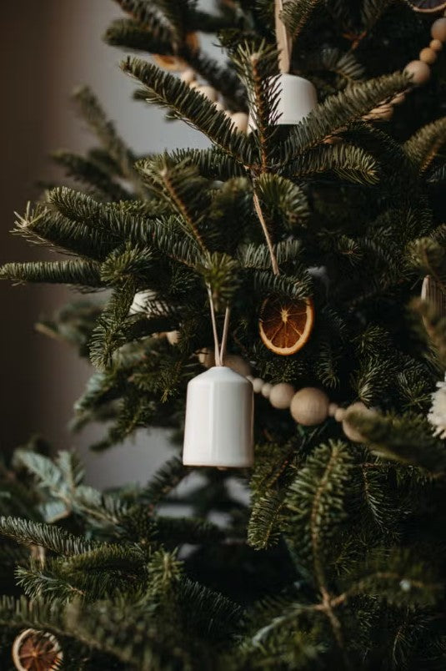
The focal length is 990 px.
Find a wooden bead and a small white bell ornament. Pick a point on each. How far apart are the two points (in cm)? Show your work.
Wooden bead: pixel (309, 406), depth ≈ 83.4 cm
Small white bell ornament: pixel (219, 412), depth ≈ 77.6 cm
Offset in the image plane ≈ 7.6 cm
Depth offset = 83.4 − 77.6 = 5.8 cm
Straight-line distance = √(offset in the image plane² + depth offset²) = √(7.6² + 5.8²) = 9.6 cm
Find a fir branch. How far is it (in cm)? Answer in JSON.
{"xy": [318, 506], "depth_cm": 69.2}
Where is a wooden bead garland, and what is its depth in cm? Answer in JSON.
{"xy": [290, 397], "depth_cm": 85.4}
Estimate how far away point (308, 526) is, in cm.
69.5
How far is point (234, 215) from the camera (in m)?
0.76
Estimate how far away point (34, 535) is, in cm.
80.9
